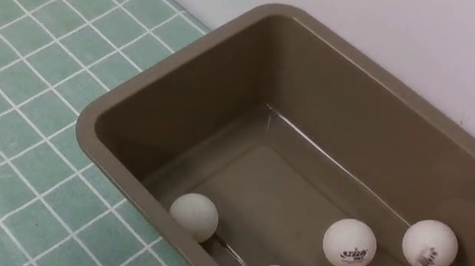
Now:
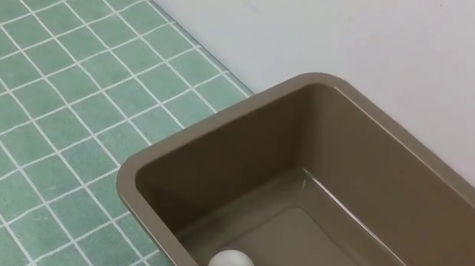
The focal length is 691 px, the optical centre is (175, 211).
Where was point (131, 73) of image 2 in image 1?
[85, 20]
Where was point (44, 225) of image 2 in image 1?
[8, 182]
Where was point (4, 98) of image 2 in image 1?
out of view
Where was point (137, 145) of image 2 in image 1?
[96, 93]
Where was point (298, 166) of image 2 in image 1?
[262, 102]
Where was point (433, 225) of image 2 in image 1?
[398, 150]
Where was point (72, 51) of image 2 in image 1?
[22, 1]
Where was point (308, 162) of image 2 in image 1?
[272, 97]
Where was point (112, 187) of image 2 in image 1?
[73, 138]
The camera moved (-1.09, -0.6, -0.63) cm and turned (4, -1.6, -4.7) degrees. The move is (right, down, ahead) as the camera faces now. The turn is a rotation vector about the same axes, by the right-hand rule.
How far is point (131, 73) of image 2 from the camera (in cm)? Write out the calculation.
Same point in image 1: (85, 20)
Lens distortion: small
With the camera's turn undone = (85, 20) rotated by (-4, 1.6, 4.7) degrees = (120, 66)
Shift in x = 120 - 131 = -11 px
Pixels from centre = 120 - 175 = -55 px
Depth = (focal length · move right - pixels from centre · move ahead) / shift = (691 · (-1.09) - (-55) · (-0.63)) / (-11) = (-753.19 - 34.65) / (-11) = -787.84 / (-11) = 71.6 cm
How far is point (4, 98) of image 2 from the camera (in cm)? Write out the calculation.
Same point in image 1: out of view, so can't triangulate
Estimated depth ≈ 68.5 cm
